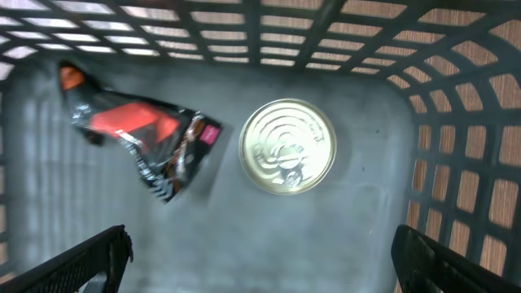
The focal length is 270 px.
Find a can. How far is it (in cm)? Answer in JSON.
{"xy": [288, 137], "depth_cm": 20.9}
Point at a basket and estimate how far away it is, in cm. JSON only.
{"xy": [404, 65], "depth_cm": 18.2}
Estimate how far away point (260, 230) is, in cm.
24.9
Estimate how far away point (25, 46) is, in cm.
20.6
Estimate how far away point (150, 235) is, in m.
0.25
